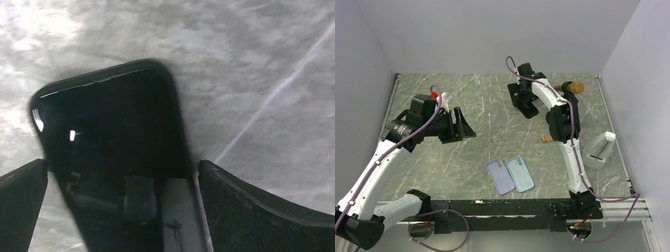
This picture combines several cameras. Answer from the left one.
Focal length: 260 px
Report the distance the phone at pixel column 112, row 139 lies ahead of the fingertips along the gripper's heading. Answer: 0.2 inches.
